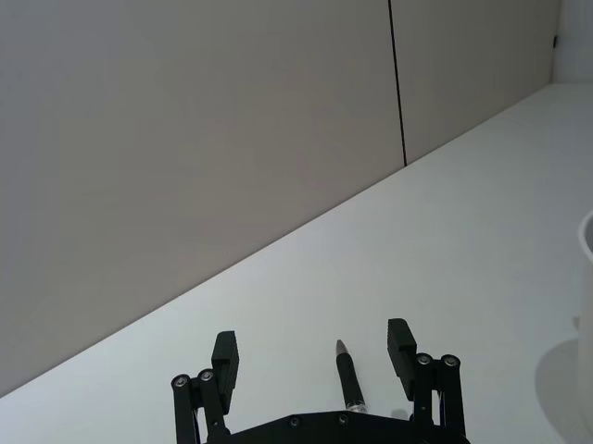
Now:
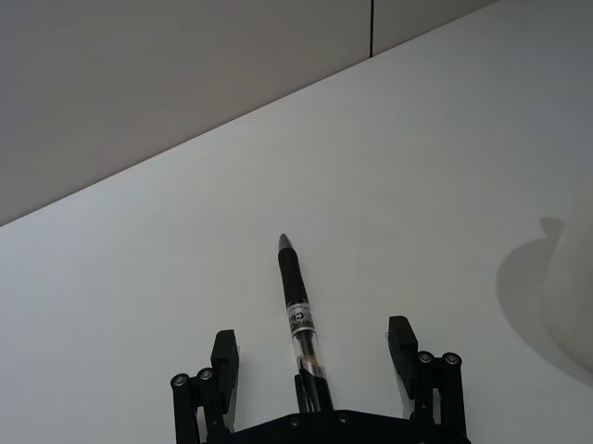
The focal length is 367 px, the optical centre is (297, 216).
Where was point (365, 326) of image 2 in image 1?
hidden
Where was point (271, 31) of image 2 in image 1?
[317, 160]
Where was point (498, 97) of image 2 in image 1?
[523, 198]
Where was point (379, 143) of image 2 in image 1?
[414, 249]
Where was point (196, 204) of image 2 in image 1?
[261, 310]
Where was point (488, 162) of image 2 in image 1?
[517, 262]
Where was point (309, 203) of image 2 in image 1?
[355, 306]
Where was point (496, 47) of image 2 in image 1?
[519, 149]
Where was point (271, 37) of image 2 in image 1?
[318, 164]
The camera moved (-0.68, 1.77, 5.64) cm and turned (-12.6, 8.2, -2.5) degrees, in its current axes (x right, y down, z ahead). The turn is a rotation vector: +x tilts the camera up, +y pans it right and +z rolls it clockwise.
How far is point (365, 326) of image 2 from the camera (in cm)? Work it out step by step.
Same point in image 1: hidden, so can't triangulate
Depth ≈ 19.9 cm
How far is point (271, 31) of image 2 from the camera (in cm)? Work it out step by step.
Same point in image 1: (317, 160)
Lens distortion: small
With the camera's turn undone = (317, 160) rotated by (12.6, -8.2, 2.5) degrees = (268, 73)
Disparity in y = 73 - 31 = 42 px
Pixels from centre = 73 - 216 = -143 px
Depth = (focal length * move down - pixels from centre * move ahead) / disparity = (367 * 1.77 - (-143) * 5.64) / 42 = (649.59 - (-806.52)) / 42 = 1456.11 / 42 = 34.7 cm
